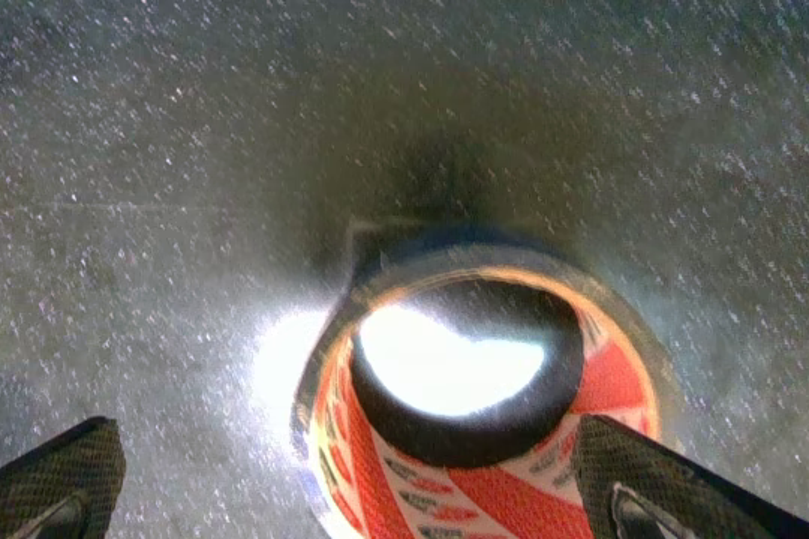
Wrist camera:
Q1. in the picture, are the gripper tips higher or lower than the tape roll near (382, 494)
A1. Higher.

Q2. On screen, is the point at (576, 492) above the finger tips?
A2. Nope.

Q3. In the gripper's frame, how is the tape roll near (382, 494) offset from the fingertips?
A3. 1.0 cm right; 5.5 cm down; 2.6 cm forward.

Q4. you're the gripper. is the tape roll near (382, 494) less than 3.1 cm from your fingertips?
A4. Nope.

